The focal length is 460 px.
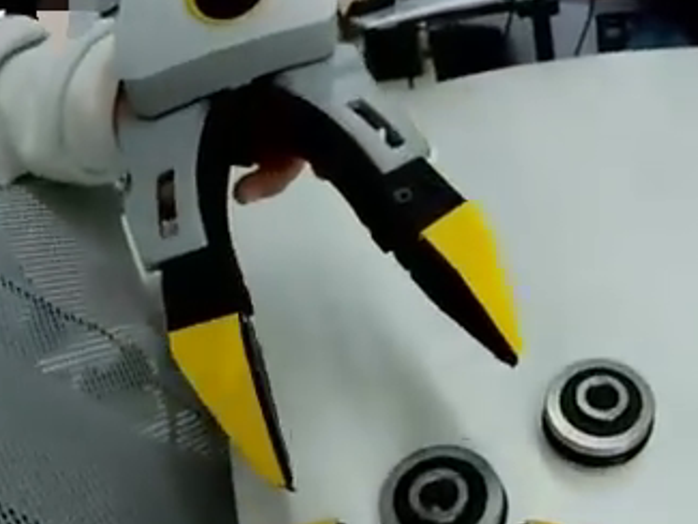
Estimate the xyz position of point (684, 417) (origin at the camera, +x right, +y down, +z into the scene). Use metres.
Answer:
(0.130, 0.060, 0.135)

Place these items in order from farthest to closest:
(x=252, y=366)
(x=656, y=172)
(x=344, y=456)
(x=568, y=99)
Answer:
(x=568, y=99)
(x=656, y=172)
(x=344, y=456)
(x=252, y=366)

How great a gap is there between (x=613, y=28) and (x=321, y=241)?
1910mm

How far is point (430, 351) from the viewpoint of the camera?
20.6 cm

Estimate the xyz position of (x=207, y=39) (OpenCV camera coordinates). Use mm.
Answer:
(-46, -69, 125)

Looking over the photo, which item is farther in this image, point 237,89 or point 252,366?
point 237,89

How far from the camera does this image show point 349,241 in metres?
0.30

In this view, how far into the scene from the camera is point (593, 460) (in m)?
0.13

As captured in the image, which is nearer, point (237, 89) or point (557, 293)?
point (237, 89)

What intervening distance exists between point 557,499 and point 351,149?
141 mm

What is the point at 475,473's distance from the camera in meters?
0.13

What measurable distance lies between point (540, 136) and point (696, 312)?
233 mm

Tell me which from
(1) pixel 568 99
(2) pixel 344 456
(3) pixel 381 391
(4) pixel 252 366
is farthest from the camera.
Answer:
(1) pixel 568 99

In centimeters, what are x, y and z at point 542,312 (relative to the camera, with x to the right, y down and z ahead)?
(9.3, 2.4, 20.4)

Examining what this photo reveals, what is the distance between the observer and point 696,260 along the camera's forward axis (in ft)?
0.65

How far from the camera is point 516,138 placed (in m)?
0.37

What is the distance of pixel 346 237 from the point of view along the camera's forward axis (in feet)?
1.00

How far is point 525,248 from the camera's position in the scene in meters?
0.25

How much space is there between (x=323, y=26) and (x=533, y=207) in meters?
0.19

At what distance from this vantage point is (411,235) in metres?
0.13

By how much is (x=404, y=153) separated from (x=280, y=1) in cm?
6.5

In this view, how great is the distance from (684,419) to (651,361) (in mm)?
33

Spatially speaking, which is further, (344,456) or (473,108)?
(473,108)
